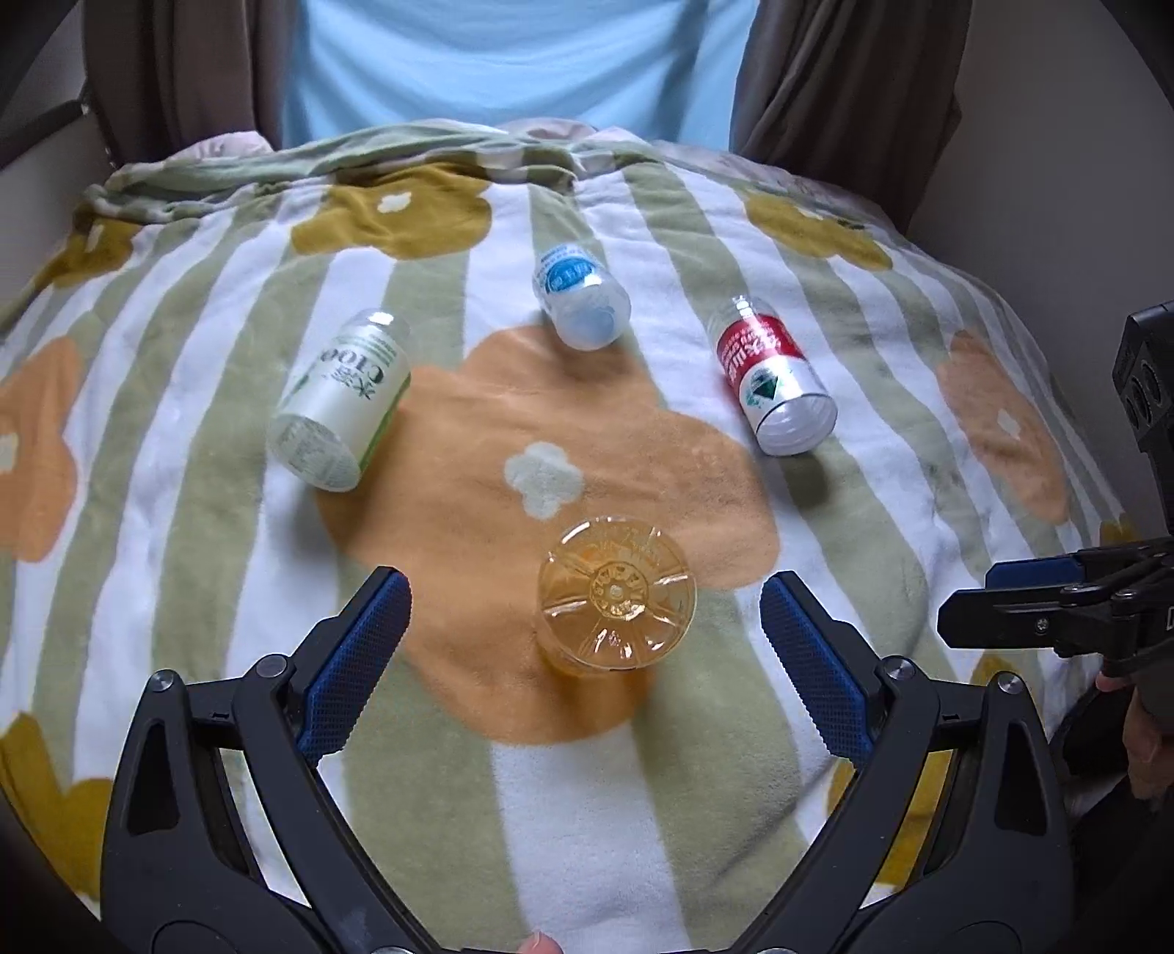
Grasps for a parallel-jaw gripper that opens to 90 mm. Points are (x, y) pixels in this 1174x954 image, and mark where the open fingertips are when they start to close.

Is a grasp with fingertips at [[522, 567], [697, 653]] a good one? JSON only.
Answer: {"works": true}

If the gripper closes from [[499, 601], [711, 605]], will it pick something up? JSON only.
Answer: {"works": true}

